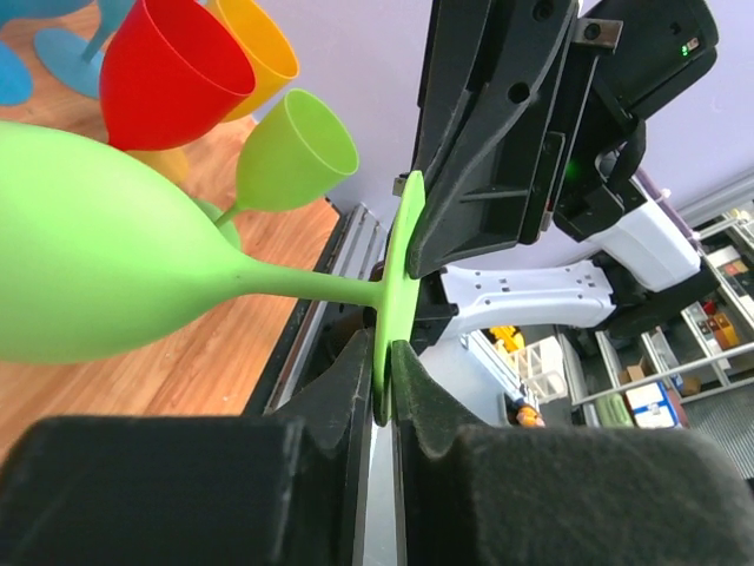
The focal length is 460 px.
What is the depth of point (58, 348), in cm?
12.8
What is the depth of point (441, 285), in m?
0.45
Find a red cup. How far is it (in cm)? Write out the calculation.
Pixel: (177, 71)
Endpoints: (100, 75), (253, 75)
Apparent span = 253 − 100 = 153 px
Real span ≈ 9.7 cm
Distance from the camera = focal length × real span ÷ apparent span = 460 × 9.7 ÷ 153 = 29.2 cm
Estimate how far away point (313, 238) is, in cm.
60.3
